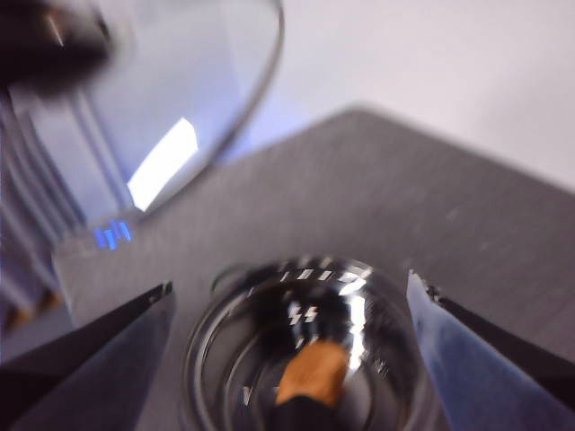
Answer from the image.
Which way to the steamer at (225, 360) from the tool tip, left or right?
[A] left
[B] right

A

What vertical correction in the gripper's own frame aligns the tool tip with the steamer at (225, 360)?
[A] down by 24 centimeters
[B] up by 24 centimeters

A

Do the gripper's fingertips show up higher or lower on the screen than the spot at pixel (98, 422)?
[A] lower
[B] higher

B

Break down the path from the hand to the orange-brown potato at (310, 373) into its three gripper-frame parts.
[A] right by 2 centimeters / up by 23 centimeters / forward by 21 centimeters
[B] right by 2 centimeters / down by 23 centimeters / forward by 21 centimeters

B

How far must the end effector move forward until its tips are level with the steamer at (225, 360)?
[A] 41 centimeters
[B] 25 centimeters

B

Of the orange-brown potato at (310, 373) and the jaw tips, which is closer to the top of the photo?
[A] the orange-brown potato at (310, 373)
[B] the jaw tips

B

